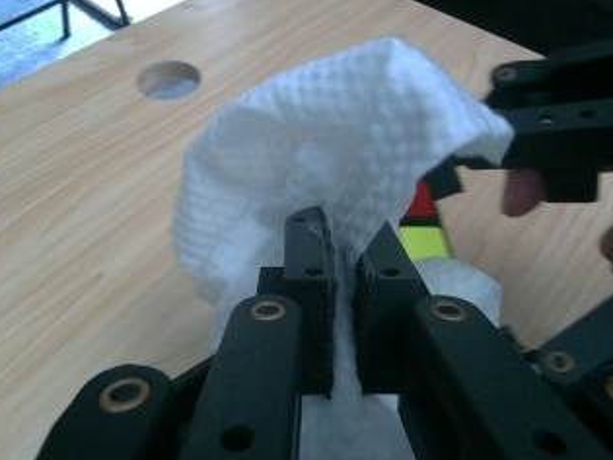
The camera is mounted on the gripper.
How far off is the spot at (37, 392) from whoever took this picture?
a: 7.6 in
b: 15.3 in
a
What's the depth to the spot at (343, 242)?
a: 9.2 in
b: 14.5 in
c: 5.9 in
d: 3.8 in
d
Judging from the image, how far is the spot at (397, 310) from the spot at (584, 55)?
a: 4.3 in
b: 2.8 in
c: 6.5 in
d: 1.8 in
a
